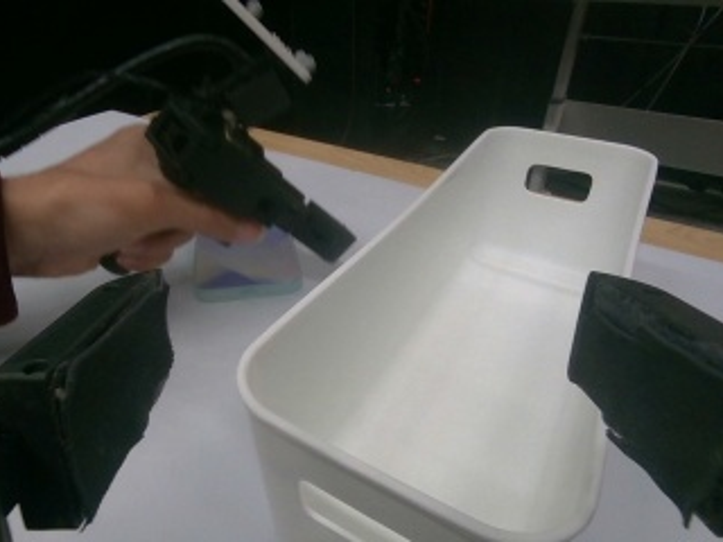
As for point <631, 491> and point <401, 188>, the farther away is point <401, 188>.
Depth-wise, point <534, 82> exceeds point <439, 301> by 53.6 inches.
Depth-wise, of point <249, 488> and point <586, 66>, the nearer is point <249, 488>.
Point <260, 506> appears at a camera distance of 8.2 inches.
Point <260, 506> lies at a distance from point <439, 301> of about 6.6 inches.
